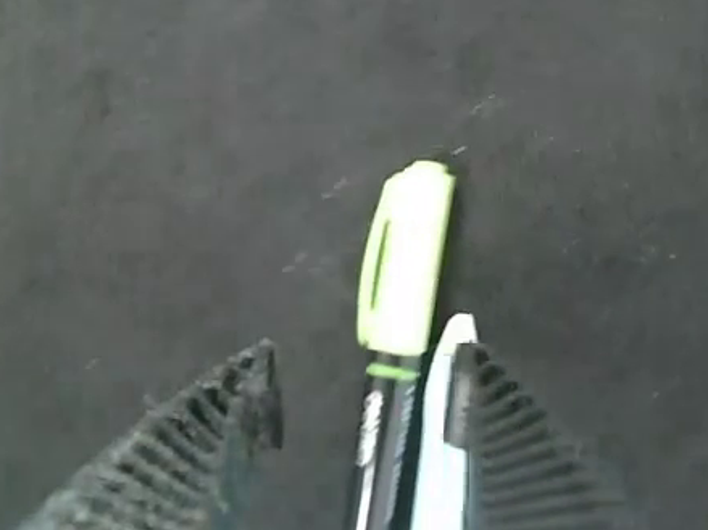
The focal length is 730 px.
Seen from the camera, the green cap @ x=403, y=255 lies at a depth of 16.4 cm.
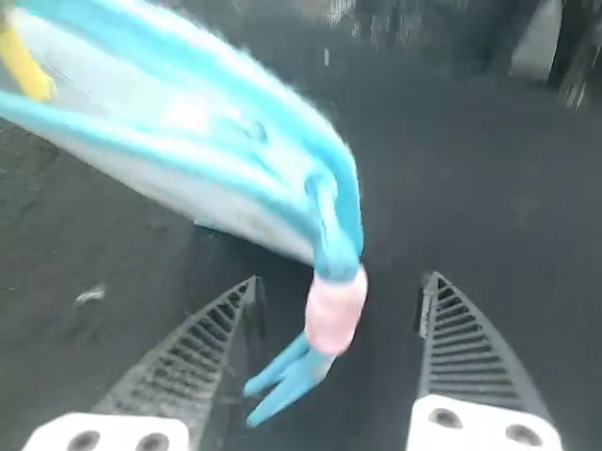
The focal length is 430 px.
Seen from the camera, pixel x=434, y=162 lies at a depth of 32.2 cm.
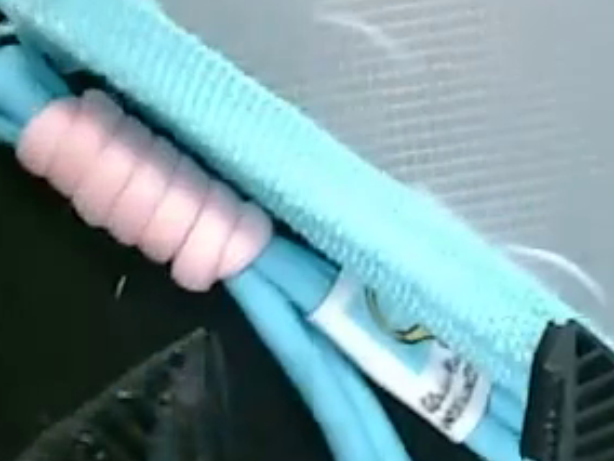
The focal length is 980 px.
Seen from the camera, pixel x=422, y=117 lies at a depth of 14.5 cm.
